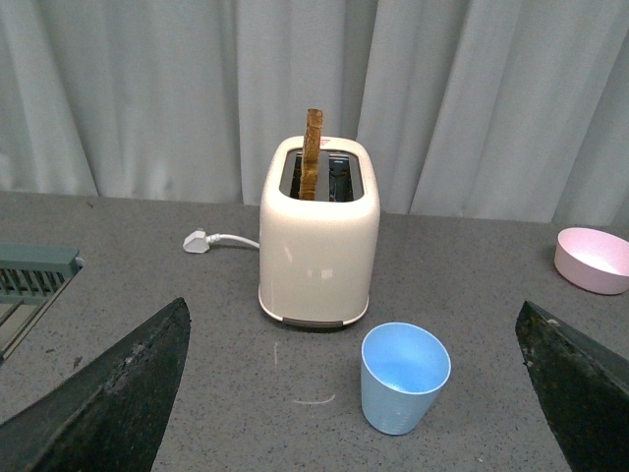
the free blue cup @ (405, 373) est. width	7 centimeters
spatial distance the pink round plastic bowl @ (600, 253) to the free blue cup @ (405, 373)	43 centimeters
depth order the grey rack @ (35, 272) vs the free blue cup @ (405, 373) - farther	the grey rack
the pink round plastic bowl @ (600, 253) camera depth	61 centimeters
